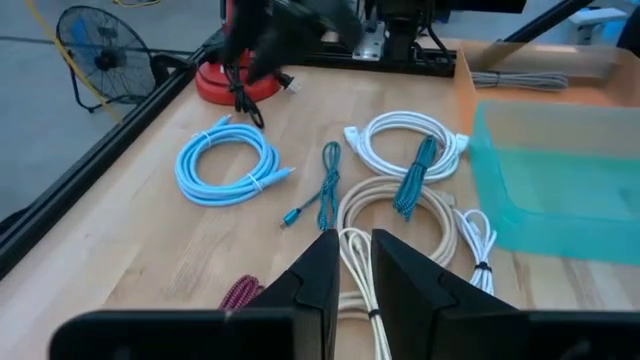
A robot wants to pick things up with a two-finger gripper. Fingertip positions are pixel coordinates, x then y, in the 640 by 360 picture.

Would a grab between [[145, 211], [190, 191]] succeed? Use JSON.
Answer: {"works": false, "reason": "finger_hits_object"}

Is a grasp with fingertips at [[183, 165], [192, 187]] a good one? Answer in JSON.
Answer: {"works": false, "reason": "too_narrow"}

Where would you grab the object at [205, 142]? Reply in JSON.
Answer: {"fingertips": [[169, 181], [205, 171]]}

